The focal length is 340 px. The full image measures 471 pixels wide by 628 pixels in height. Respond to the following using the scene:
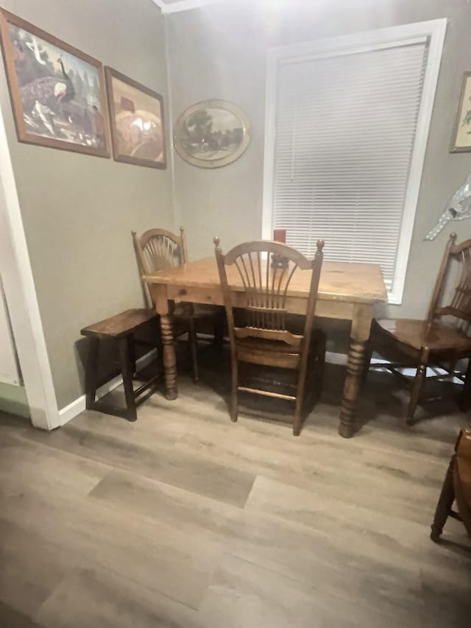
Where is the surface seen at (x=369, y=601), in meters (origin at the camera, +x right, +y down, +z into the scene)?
(0.42, 0.92, 1.09)

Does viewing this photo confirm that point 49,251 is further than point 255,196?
No

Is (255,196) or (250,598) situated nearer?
(250,598)

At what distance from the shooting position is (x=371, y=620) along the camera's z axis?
104cm

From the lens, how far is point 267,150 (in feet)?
8.38

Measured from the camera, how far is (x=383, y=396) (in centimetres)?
224

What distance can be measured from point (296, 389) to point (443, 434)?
82cm

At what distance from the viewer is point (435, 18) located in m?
2.01

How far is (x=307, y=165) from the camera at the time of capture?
251cm

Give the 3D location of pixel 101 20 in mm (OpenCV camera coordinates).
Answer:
(-752, -1645, 1917)

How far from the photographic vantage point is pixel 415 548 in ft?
4.11

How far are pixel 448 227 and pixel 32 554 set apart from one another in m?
2.75

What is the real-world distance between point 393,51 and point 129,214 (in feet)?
6.52

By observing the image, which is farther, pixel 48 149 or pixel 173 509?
pixel 48 149

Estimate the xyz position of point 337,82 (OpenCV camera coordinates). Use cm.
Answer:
(69, -157, 232)

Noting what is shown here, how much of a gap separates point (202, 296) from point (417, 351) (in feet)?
3.96

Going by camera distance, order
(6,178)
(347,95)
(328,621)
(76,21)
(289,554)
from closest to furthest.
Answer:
(328,621) → (289,554) → (6,178) → (76,21) → (347,95)

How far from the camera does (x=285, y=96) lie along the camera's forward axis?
2.46 meters

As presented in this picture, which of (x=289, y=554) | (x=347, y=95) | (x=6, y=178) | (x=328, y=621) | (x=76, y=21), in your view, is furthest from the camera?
(x=347, y=95)

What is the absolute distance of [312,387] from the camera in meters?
2.24

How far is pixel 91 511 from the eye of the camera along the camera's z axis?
1.41m

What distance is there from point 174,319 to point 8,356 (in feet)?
3.11

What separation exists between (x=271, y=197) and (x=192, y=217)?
0.69 metres
